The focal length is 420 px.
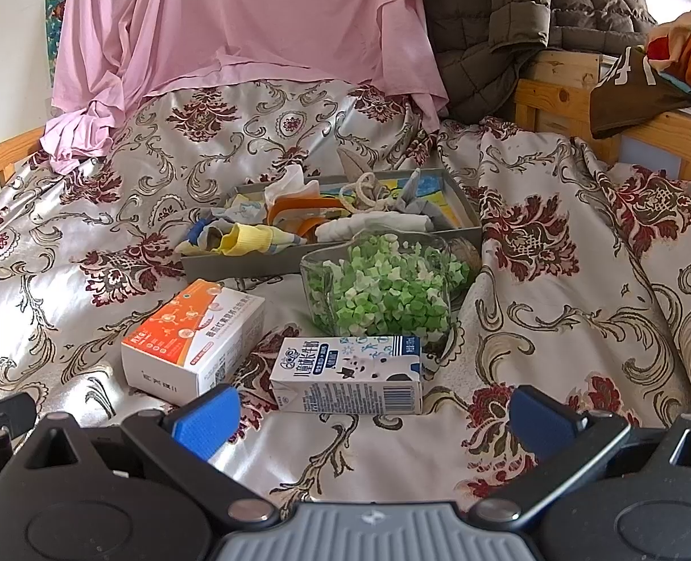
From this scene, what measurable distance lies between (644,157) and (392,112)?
0.49 meters

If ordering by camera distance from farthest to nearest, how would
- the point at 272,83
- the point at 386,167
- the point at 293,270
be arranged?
the point at 272,83 → the point at 386,167 → the point at 293,270

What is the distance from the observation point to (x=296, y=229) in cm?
47.0

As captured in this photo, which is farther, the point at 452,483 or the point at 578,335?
the point at 578,335

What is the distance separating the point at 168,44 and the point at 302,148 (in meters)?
0.65

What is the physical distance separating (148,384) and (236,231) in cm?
18.6

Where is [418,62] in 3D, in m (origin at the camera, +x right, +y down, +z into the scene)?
(0.151, -0.473, 0.816)

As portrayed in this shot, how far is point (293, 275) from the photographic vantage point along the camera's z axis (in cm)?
46.8

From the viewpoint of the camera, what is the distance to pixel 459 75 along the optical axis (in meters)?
0.80

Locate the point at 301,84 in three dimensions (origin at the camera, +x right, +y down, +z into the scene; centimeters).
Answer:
(-10.3, -43.0, 85.7)

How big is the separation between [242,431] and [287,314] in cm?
15.3

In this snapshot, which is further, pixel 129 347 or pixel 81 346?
pixel 81 346

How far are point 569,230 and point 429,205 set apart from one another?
0.16m

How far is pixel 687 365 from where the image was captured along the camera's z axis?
224mm

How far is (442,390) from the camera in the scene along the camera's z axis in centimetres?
29.8

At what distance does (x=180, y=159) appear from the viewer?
27.77 inches

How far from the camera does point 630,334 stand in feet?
0.98

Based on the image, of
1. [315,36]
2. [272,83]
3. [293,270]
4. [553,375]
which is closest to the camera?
[553,375]

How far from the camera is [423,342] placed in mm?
344

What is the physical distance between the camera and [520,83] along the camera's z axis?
751mm

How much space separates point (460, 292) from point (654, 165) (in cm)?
36.2

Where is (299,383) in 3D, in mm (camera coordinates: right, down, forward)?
(-34, 75, 302)

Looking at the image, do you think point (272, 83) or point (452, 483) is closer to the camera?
point (452, 483)
